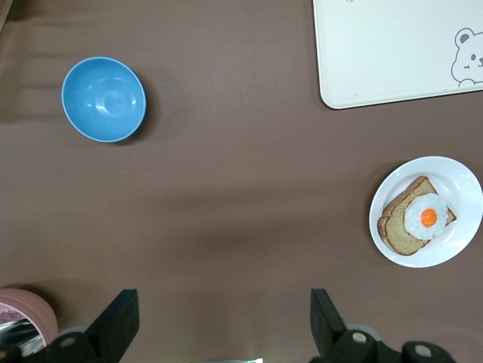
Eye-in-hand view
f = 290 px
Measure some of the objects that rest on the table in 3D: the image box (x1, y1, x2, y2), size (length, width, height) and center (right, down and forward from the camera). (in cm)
blue bowl: [62, 57, 146, 142], [13.3, 12.5, 4.7], [-23.1, -13.8, 50.5] cm

